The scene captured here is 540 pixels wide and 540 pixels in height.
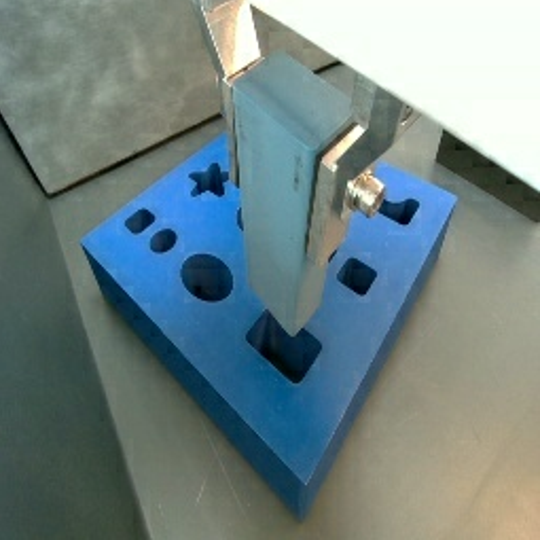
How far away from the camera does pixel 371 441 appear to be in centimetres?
22.5

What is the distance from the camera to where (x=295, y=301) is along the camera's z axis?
163 mm

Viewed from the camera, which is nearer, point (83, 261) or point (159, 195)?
point (159, 195)

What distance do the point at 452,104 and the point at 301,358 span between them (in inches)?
7.07

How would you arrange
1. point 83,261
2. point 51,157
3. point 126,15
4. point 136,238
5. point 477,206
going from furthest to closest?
point 126,15 > point 51,157 > point 477,206 > point 83,261 > point 136,238

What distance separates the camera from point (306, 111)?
0.379ft

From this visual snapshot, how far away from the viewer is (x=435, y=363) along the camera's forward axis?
0.257m

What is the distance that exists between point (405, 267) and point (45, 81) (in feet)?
1.430

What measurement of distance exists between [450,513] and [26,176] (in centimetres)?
46.3

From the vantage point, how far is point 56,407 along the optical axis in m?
0.188

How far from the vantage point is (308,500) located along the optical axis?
0.605 ft

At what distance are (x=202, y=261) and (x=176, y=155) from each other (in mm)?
222

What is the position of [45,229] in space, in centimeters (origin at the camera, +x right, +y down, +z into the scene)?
(-23.1, -3.1, 33.4)

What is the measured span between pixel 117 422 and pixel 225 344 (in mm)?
98

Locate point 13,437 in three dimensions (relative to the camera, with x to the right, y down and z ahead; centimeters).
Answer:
(-11.7, 5.7, 14.7)

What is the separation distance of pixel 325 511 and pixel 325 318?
0.089 meters

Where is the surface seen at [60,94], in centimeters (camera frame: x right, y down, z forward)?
(-25.9, -16.3, 40.0)

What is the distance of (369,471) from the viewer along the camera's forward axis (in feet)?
0.703

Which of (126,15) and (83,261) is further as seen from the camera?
(126,15)

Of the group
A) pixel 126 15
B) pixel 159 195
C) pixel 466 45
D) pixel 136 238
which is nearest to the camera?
pixel 466 45

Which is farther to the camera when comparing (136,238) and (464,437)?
(136,238)

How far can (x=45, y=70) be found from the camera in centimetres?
39.4

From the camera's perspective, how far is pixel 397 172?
1.017 ft
